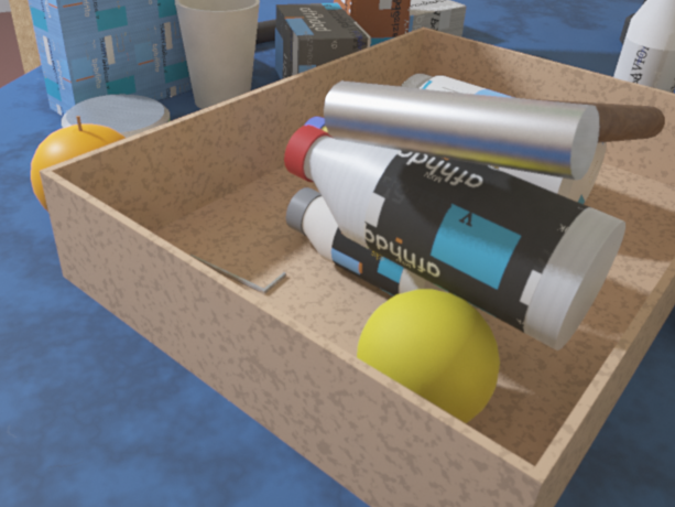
Seen from the camera, the surface at 376,19 lies at a depth of 71.6 centimetres.
Seen from the camera, the hex key at 240,279 lies at a depth of 40.1 centimetres.
Seen from the camera, the cup at 218,42 lies at a depth of 56.8 centimetres.
Seen from the camera, the bottle at 467,229 lies at a depth of 28.8 centimetres.
Seen from the camera, the surface at 320,376 lies at a depth of 26.9 centimetres.
Seen from the camera, the surface at 420,161 lies at a depth of 30.8 centimetres.
The surface at 498,261 appears at a camera distance of 28.1 centimetres.
The camera is separated from the surface at 87,437 by 30.8 centimetres.
